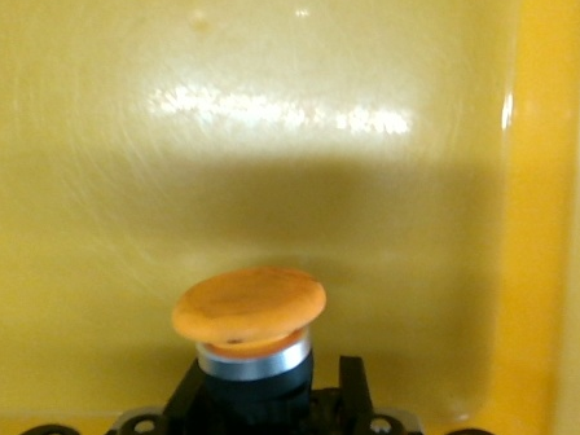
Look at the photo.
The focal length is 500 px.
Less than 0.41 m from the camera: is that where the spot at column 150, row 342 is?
Yes

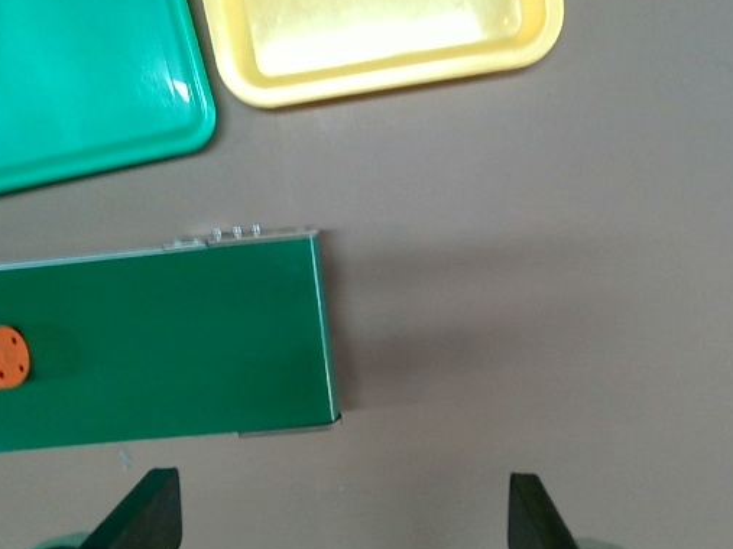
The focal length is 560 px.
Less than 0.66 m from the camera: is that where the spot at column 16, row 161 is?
Yes

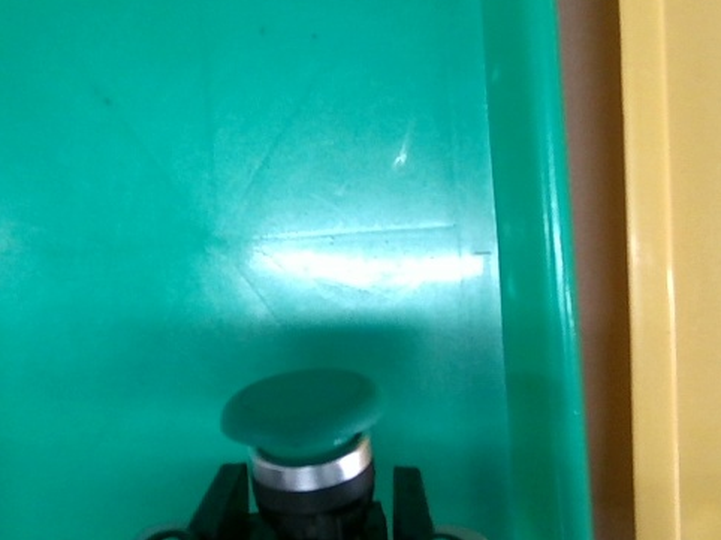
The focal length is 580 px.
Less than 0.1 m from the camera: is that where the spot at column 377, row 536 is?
No

